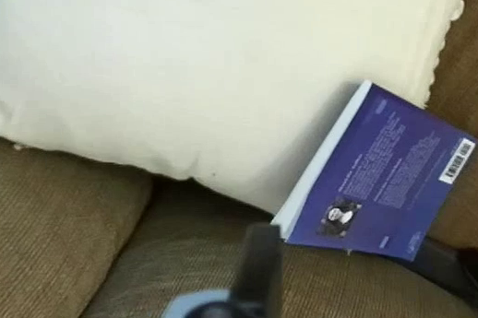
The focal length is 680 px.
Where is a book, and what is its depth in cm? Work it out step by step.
Location: (379, 180)
Edges: (337, 249), (416, 106)
Span in the image = sqrt((416 - 337)^2 + (249 - 106)^2) = 163 px
Actual span: about 15.5 cm
Distance = focal length * actual span / span in the image = 680 * 15.5 / 163 = 64.7 cm
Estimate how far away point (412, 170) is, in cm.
66.0
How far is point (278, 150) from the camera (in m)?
0.593
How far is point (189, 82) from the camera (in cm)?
55.4
